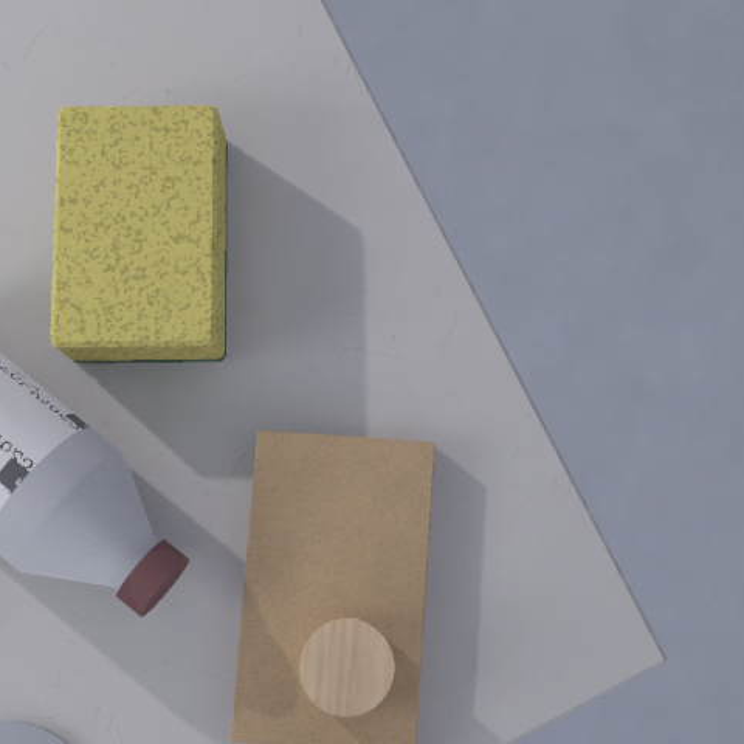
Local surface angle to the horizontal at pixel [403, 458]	0°
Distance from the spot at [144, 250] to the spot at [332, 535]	0.145 metres
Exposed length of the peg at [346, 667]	0.018 metres
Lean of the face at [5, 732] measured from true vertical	90°
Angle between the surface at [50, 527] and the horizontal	32°
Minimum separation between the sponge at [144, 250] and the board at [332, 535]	0.037 metres
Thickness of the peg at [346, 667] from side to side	0.039 metres
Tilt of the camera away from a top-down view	10°
